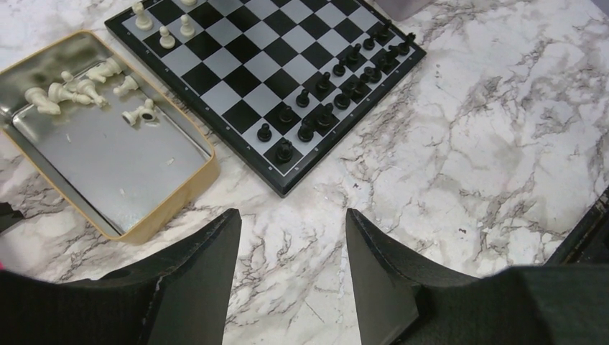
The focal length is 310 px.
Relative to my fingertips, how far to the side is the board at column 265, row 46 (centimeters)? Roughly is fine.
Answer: Left by 4 cm
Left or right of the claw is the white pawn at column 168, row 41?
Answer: Left
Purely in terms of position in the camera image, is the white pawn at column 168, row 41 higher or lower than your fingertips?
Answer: Higher
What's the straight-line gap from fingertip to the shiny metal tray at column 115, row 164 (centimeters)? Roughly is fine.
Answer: 25 cm
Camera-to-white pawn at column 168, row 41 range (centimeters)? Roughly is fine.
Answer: 35 cm
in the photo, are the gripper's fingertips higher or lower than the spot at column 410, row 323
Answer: Higher
